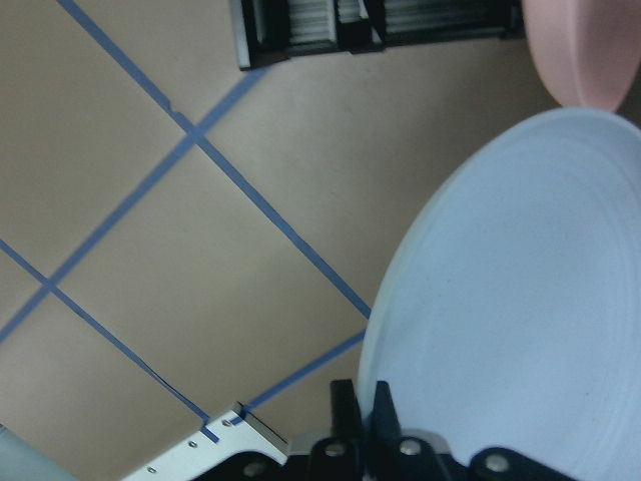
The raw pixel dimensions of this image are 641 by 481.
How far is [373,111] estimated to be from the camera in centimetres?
35.5

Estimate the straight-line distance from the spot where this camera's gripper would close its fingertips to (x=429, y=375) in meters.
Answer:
0.06

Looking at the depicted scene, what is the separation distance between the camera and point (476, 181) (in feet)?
0.64

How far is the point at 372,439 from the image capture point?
12.7 cm

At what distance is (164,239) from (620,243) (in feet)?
1.18

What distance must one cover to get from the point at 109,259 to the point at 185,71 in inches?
7.92

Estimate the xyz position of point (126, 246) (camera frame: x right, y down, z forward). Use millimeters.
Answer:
(-187, 3, 442)

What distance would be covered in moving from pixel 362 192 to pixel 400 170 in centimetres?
3.6

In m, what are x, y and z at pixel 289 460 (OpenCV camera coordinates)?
(-0.008, 0.055, 0.116)

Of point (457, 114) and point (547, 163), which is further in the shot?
point (457, 114)

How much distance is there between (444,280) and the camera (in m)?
0.20

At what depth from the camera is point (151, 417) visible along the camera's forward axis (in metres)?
0.55

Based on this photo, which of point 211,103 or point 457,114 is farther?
point 211,103

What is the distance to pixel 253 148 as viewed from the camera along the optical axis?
1.254 ft

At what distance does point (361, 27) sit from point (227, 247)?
22.4 centimetres

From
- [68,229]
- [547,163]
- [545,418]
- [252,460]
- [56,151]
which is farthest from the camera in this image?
[68,229]

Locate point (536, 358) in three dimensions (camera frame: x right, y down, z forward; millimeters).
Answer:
(105, 57, 229)

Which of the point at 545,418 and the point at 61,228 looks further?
the point at 61,228

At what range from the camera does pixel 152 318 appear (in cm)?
47.7

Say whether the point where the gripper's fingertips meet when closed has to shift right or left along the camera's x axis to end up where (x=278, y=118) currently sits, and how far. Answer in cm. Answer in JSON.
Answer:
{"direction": "left", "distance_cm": 4.8}

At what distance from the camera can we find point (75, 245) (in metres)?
0.45

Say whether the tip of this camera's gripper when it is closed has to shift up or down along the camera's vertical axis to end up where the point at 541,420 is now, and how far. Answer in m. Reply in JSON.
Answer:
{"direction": "down", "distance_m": 0.033}

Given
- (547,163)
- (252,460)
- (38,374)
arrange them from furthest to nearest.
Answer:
(38,374)
(547,163)
(252,460)

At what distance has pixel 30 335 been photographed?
513 mm

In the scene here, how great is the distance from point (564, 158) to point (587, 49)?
0.05 meters

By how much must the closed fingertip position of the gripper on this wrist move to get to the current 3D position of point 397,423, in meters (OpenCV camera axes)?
(0.008, -0.007, -0.032)

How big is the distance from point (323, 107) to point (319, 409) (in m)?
0.32
